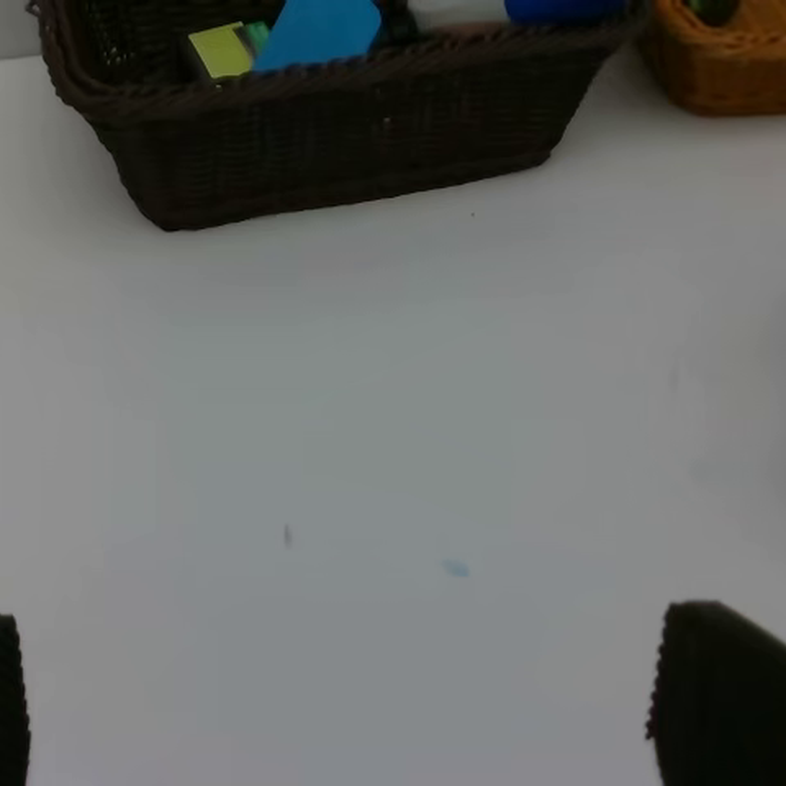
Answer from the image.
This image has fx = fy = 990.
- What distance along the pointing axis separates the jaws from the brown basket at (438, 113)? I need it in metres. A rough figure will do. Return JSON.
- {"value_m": 0.41}
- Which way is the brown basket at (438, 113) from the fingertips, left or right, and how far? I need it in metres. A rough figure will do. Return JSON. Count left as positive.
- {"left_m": -0.06}
